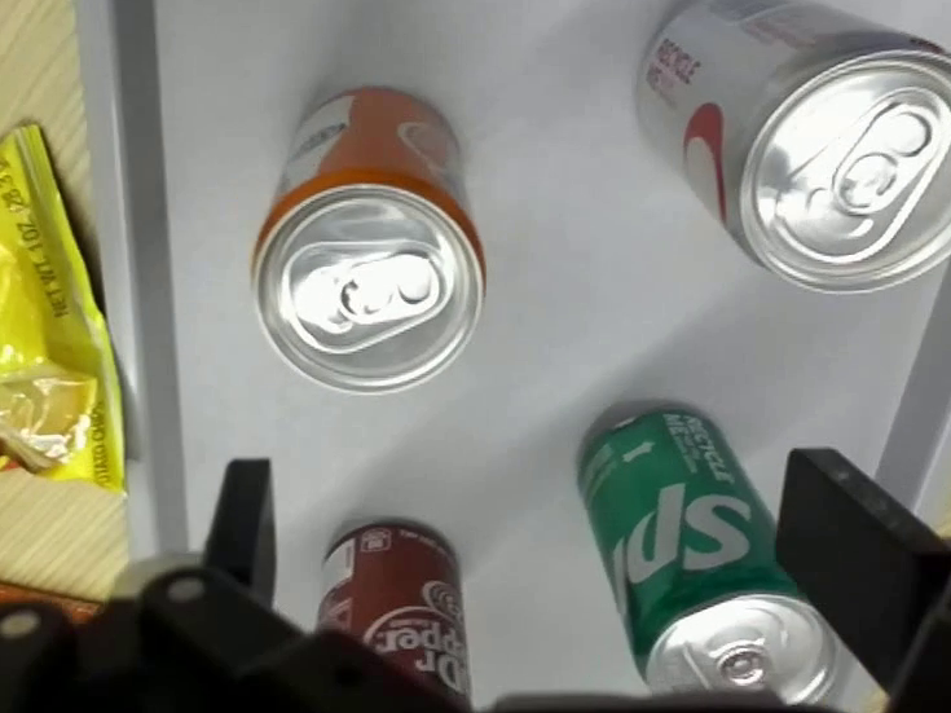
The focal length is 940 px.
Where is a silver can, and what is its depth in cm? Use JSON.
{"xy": [717, 100], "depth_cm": 23.2}
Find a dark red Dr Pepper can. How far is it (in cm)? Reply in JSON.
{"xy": [400, 590], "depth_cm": 34.0}
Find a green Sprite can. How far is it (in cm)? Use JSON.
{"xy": [665, 498], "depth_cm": 30.1}
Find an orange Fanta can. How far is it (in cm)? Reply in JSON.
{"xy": [379, 136], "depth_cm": 24.3}
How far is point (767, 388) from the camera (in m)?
0.346
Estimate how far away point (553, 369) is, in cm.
34.6
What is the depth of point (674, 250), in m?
0.323
